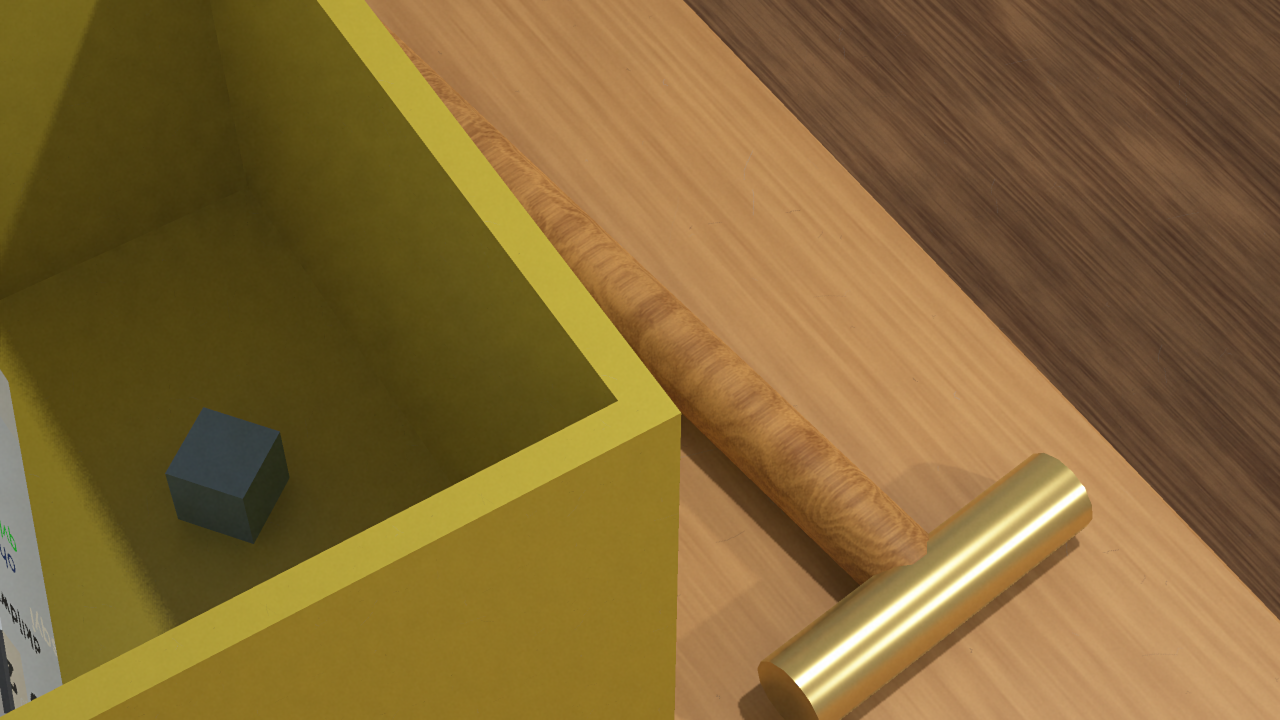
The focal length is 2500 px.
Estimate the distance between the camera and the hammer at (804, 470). 74.3 cm
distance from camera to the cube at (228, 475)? 73.7 cm
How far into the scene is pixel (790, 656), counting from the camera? 70.5 cm
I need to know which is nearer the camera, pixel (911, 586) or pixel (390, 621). pixel (390, 621)
